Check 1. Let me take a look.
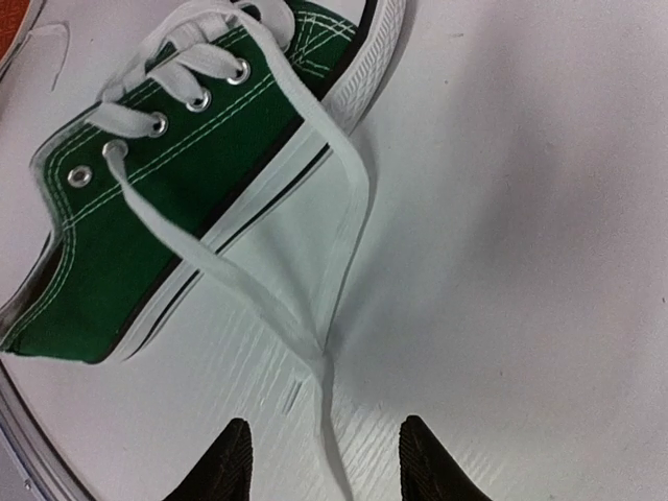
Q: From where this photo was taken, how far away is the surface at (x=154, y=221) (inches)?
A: 4.4
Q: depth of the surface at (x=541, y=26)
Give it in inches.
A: 4.4
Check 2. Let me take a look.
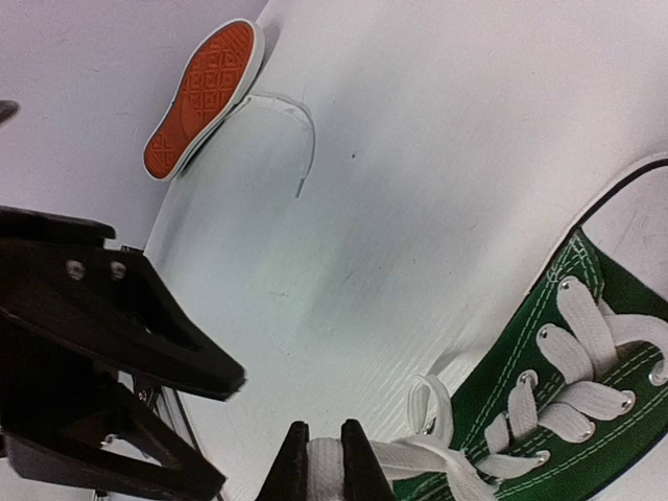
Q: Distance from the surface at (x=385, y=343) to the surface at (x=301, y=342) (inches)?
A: 2.9
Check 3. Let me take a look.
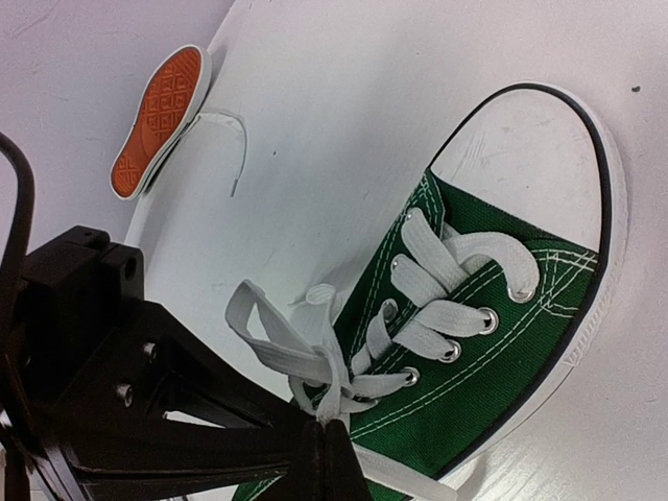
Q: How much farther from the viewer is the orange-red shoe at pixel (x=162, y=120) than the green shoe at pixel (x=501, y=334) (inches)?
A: 12.8
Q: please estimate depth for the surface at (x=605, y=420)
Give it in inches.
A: 3.9
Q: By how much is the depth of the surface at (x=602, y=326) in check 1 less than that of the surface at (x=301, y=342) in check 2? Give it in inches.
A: 6.0
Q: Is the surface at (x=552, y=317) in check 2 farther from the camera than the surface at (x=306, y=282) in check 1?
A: Nope
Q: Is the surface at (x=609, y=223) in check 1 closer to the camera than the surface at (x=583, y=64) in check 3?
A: Yep
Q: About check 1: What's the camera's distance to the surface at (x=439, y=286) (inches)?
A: 4.9
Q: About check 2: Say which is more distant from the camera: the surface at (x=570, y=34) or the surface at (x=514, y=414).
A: surface at (x=570, y=34)
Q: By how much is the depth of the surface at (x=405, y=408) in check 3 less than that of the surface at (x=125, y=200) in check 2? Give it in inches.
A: 15.8
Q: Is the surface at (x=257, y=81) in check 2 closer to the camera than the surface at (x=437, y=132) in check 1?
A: Nope
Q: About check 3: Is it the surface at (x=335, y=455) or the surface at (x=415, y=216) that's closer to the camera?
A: surface at (x=335, y=455)
